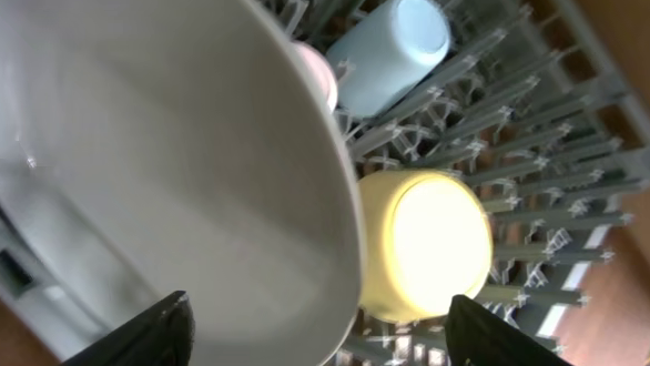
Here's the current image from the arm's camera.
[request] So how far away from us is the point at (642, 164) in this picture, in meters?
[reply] 0.411 meters
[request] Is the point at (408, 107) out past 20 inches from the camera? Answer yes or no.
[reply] no
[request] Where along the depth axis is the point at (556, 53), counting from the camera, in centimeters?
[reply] 39.5 centimeters
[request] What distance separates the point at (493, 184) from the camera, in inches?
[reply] 15.9 inches
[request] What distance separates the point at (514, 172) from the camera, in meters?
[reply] 0.330 meters
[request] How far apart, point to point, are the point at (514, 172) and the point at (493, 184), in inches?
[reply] 3.0 inches
